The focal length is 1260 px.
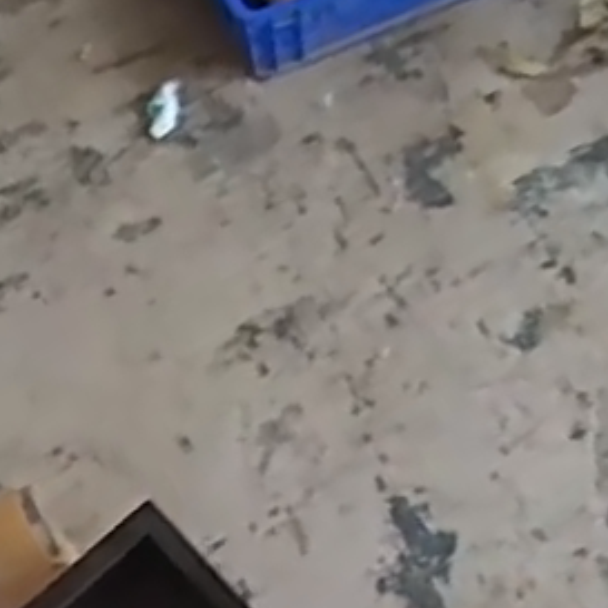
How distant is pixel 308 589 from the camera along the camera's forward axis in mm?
1522

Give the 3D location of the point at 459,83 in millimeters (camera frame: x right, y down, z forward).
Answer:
(226, -320, 1816)

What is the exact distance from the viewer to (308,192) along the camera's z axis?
1763 mm

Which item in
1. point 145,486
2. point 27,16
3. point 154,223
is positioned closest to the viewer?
point 145,486

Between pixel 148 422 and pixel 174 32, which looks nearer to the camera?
pixel 148 422

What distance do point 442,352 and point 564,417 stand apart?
182mm

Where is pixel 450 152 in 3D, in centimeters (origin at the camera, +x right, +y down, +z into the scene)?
(20.7, -21.3, 176.1)

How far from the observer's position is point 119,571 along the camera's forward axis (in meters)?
0.801

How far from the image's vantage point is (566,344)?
1.606 metres

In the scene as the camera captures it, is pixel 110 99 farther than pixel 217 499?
Yes

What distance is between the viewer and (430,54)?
1.843 metres

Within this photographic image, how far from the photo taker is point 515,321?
64.19 inches

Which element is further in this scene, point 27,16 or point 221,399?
point 27,16

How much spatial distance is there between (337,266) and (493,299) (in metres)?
0.215

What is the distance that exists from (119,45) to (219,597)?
1355 millimetres

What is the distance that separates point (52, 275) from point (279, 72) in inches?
17.16

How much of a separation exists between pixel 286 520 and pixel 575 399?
0.394 meters

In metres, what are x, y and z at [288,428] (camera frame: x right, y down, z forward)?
(-0.020, 0.159, 1.608)

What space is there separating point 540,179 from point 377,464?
0.479m

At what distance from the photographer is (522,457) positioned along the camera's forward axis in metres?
1.550

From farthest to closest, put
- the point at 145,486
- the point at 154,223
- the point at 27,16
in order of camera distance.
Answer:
1. the point at 27,16
2. the point at 154,223
3. the point at 145,486

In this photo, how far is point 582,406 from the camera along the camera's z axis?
1.580 meters

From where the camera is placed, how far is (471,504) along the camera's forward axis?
5.049ft
